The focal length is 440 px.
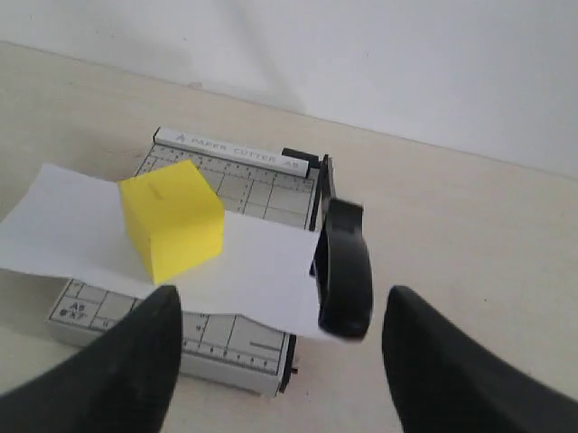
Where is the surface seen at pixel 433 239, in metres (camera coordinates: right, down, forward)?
(0.159, 0.051, 0.479)

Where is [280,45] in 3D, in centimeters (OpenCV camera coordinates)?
(-0.5, -17.6, 53.8)

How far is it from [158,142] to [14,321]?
0.676 ft

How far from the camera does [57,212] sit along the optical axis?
396mm

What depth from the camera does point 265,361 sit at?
0.328m

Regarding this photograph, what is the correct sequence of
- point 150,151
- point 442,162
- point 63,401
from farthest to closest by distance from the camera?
point 442,162 > point 150,151 > point 63,401

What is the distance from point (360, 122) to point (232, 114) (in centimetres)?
16.9

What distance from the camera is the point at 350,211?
0.797 feet

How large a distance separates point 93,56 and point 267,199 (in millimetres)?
356

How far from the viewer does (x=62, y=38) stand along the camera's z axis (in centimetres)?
60.2

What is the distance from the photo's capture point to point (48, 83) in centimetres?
57.6

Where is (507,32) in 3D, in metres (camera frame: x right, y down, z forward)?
(0.231, -0.166, 0.467)

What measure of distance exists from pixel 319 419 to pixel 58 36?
1.855 feet

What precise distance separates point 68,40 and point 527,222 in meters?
0.621

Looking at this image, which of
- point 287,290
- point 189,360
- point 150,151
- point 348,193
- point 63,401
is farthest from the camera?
point 348,193

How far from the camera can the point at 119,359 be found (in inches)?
3.15

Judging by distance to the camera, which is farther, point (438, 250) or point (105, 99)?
point (105, 99)

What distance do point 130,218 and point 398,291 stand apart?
28.2 centimetres

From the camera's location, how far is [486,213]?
1.696 feet

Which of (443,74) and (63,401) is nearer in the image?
(63,401)

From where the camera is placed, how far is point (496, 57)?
0.489 meters

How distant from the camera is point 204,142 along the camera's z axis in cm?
46.8

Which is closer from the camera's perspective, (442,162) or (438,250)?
(438,250)
